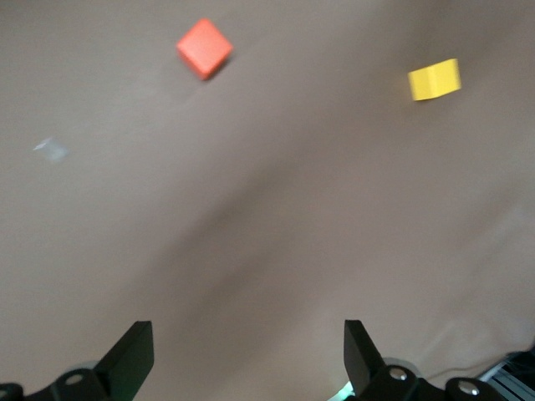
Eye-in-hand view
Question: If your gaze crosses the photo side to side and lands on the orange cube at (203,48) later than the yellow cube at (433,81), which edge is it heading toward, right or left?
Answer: left

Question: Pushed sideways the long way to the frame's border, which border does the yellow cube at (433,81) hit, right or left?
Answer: left

